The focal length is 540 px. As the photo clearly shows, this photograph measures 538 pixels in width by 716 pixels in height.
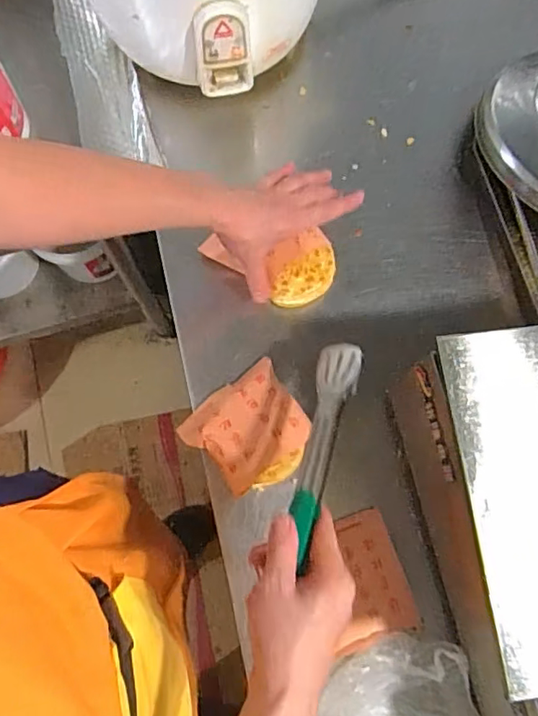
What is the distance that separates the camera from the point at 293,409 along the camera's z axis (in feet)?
1.947

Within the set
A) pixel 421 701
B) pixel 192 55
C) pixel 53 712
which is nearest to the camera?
pixel 53 712

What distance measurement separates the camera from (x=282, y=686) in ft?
1.106

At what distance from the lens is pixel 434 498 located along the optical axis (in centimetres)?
58.9

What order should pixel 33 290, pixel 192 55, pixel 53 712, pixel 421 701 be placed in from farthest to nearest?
pixel 33 290 → pixel 192 55 → pixel 421 701 → pixel 53 712

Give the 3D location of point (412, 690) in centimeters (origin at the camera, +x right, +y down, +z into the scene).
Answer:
(14.9, 34.4, 55.7)

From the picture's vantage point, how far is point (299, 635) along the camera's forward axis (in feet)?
1.162

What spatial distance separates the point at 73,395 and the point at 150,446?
0.246 meters

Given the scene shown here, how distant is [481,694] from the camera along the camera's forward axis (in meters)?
0.515

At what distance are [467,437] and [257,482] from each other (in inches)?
9.47

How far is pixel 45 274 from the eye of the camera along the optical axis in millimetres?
1125

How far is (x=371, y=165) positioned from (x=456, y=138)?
4.51 inches

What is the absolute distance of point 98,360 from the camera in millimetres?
1428

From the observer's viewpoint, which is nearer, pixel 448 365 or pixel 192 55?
pixel 448 365

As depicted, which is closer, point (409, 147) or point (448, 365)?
point (448, 365)

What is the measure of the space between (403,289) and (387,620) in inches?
14.73

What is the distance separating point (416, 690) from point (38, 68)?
978mm

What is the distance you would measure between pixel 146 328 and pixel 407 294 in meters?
0.929

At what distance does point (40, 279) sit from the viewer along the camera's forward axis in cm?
112.7

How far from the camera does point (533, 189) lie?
623 mm

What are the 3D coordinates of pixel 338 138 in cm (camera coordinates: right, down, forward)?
(9.3, -29.3, 71.9)

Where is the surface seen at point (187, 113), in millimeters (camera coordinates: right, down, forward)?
(-114, -343, 756)
